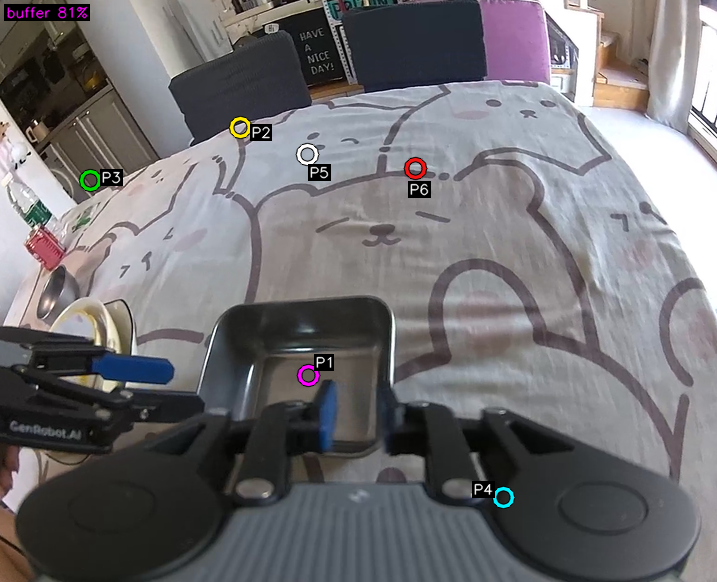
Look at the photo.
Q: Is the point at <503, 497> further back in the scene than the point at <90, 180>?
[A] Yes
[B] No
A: B
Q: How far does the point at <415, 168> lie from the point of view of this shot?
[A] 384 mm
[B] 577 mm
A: A
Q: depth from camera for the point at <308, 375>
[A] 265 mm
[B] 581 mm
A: A
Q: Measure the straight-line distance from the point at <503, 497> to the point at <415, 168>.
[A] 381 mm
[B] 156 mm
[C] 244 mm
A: A
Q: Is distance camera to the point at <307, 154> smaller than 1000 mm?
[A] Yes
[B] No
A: A
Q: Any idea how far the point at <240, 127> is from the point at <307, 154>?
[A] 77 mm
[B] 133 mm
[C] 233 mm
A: C
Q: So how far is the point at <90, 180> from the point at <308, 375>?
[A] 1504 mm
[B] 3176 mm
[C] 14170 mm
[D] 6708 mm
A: B
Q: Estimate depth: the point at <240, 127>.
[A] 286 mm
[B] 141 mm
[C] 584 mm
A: C
